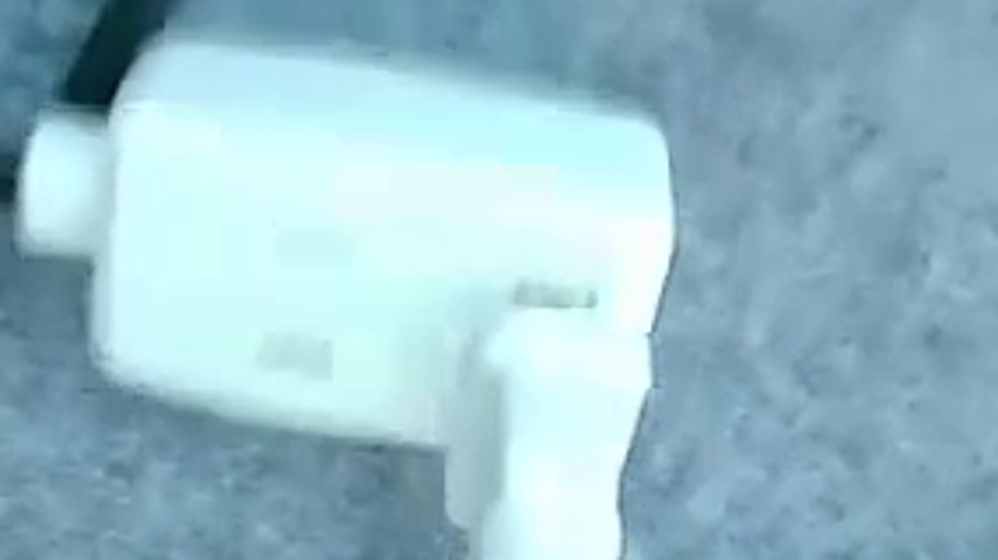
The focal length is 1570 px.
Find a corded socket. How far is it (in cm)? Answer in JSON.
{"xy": [306, 225], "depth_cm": 13.3}
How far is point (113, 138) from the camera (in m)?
0.130
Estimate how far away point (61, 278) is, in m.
0.146
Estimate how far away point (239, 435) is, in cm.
15.8
